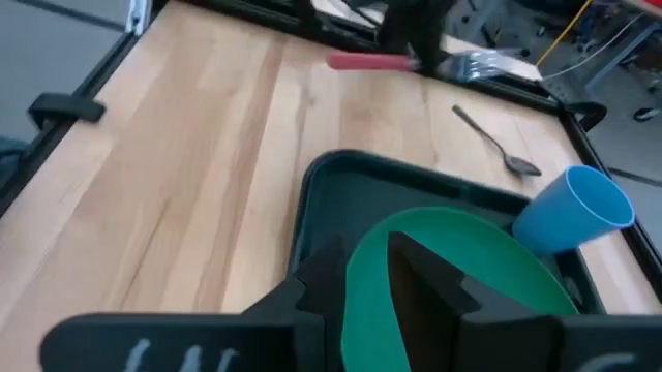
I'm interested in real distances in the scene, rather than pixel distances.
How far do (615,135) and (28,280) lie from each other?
3317 mm

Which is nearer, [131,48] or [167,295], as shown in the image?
[167,295]

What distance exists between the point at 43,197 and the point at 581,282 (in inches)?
21.53

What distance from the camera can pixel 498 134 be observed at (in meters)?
0.54

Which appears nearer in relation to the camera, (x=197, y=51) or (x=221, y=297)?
(x=221, y=297)

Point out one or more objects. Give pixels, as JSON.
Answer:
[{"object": "red-handled fork", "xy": [370, 61]}]

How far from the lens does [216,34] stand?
0.48 m

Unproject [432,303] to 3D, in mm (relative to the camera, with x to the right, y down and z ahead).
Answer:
(20, 24, 68)

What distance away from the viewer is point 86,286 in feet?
0.82

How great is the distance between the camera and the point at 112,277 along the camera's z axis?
0.26 metres

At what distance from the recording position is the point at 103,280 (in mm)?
257

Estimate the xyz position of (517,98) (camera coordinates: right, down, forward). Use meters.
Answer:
(0.341, -0.163, 0.613)

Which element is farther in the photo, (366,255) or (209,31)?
(209,31)

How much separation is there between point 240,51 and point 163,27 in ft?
0.35

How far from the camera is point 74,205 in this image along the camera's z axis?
0.934ft

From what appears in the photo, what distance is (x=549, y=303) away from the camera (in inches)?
13.29

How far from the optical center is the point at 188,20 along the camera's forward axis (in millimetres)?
487

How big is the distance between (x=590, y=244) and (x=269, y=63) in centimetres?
50.8
